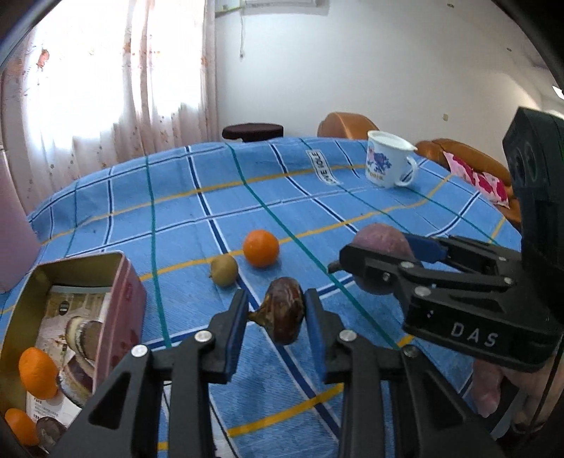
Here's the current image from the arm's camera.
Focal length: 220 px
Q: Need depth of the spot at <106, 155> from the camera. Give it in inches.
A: 33.3 in
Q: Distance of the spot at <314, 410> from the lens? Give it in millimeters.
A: 104 mm
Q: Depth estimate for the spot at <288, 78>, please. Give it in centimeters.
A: 186.9 cm
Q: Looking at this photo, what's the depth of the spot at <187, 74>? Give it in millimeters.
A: 1403 mm
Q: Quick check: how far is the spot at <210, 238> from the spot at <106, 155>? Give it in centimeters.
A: 115.3 cm
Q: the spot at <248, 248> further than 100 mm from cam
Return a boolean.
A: true
